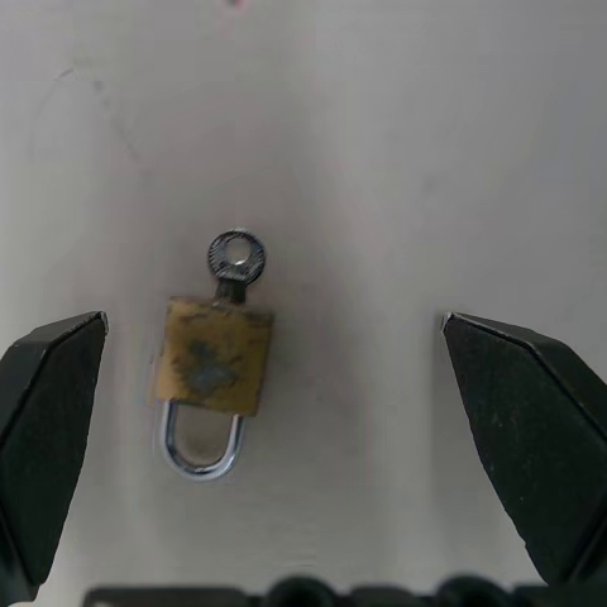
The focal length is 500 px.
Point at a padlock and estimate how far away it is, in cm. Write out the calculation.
Pixel: (211, 369)
Edges: (191, 478), (236, 230)
Span in the image = sqrt((236 - 191)^2 + (478 - 230)^2) = 252 px
True span: about 5.6 cm
Distance = focal length * true span / span in the image = 500 * 5.6 / 252 = 11.1 cm
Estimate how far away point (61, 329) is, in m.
0.087
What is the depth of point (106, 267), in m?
0.113
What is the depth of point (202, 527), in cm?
11.2
